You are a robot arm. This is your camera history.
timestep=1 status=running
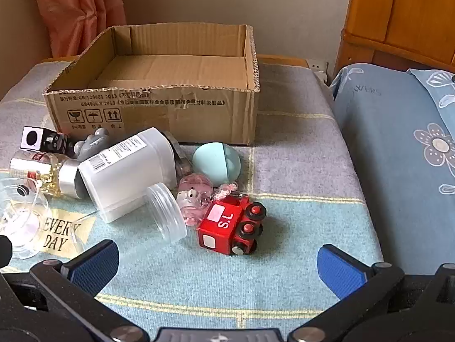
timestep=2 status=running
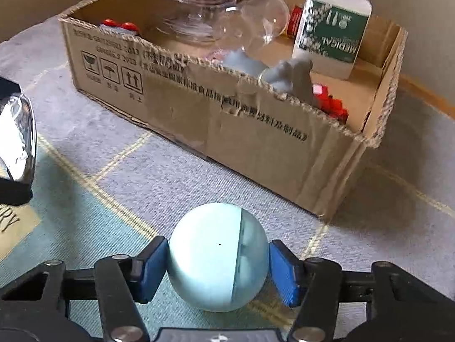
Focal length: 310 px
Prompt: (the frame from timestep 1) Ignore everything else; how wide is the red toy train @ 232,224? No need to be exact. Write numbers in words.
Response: fifty-one millimetres

